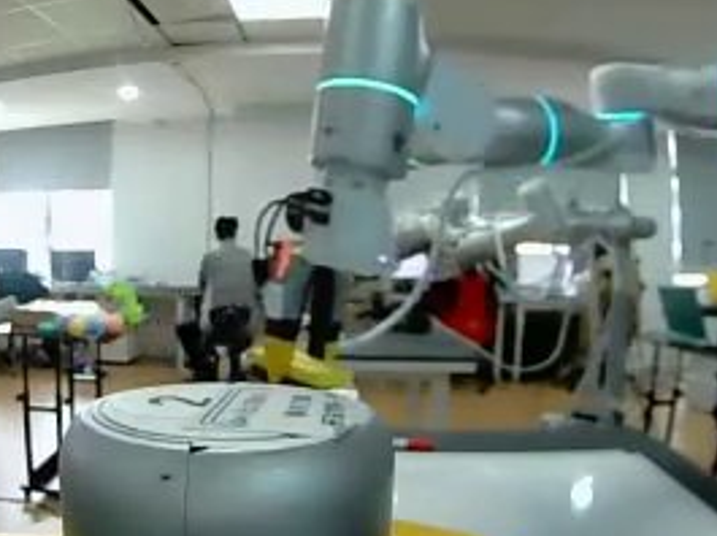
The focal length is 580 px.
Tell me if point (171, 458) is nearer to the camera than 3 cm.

no

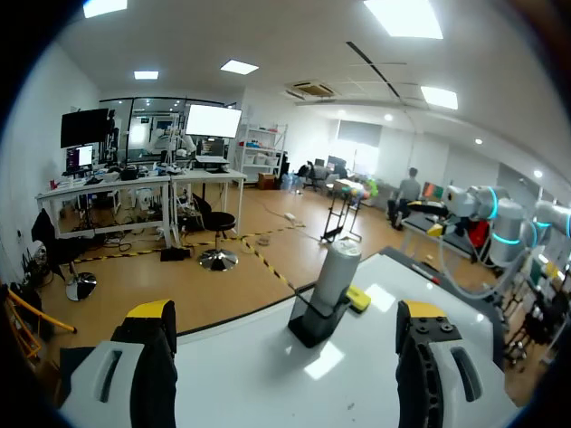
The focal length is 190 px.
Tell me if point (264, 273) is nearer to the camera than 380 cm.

yes

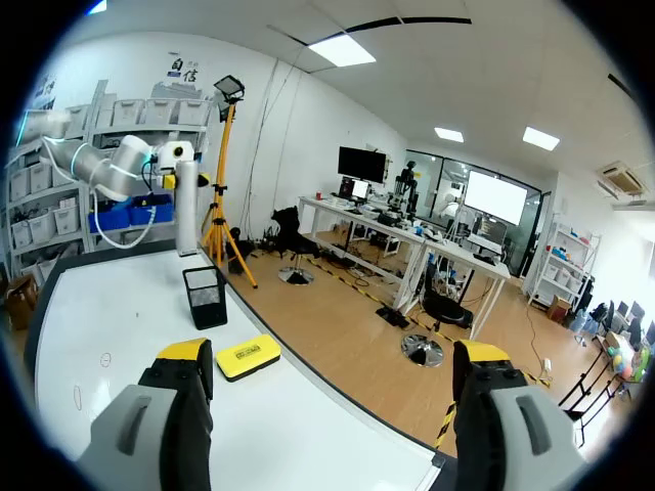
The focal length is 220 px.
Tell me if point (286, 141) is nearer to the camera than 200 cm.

no

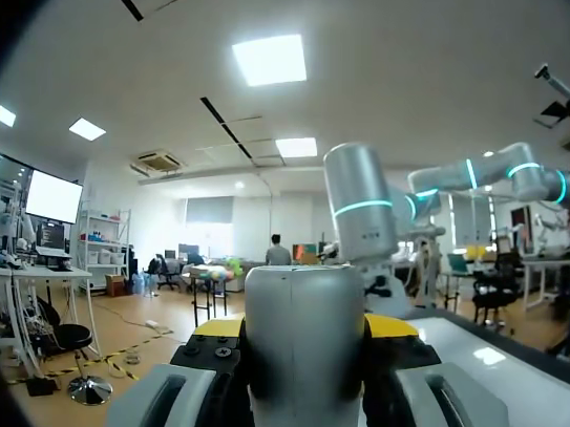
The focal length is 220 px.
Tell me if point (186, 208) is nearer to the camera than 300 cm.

no

